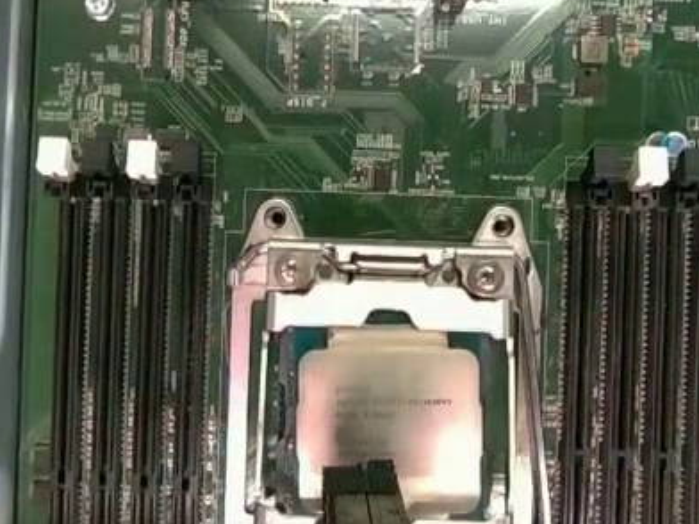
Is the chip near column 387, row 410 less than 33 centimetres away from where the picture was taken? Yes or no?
yes
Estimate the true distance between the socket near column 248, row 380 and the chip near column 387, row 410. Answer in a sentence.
They're about 3.4 centimetres apart.
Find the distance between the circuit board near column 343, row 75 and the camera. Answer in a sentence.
I'd say 17.3 centimetres.
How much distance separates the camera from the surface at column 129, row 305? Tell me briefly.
Maybe 17.3 centimetres.
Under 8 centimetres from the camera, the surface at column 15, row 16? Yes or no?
no
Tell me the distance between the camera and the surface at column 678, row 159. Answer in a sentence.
The surface at column 678, row 159 sits about 16.2 centimetres away.
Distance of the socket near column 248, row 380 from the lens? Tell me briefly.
Approximately 17.5 centimetres.
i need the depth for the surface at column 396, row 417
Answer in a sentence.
I'd estimate 17.0 centimetres.
